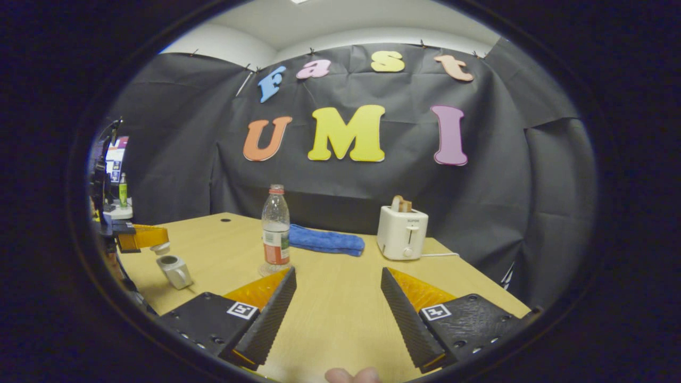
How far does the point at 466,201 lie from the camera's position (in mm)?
574

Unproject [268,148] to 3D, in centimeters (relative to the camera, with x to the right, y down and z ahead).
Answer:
(-42.2, -31.0, 89.2)

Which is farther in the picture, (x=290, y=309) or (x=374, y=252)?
(x=374, y=252)

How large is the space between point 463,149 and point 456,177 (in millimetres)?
145

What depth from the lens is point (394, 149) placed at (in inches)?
26.48

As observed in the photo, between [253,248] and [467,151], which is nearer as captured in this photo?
[253,248]

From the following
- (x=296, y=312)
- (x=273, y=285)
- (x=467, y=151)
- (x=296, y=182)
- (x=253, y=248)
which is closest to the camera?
(x=273, y=285)

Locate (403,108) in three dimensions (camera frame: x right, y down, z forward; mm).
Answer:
(288, -463, 661)

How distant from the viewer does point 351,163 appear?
73.8cm

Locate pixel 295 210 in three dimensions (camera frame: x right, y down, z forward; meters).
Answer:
(-0.229, 0.082, 0.823)

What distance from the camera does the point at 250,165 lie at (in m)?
0.920

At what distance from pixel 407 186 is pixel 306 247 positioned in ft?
1.544

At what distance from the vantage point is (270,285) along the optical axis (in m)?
0.106

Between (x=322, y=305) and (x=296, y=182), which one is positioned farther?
(x=296, y=182)

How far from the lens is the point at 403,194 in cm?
66.6

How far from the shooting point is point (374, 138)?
0.703 metres

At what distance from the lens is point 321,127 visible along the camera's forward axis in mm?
795

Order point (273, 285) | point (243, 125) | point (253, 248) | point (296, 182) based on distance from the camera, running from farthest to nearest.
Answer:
point (243, 125) → point (296, 182) → point (253, 248) → point (273, 285)

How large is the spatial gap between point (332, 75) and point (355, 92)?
0.274 meters

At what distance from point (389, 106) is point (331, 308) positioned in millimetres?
873

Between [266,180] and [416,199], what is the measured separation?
759mm

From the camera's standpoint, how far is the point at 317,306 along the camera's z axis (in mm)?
253

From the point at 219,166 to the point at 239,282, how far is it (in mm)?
1108
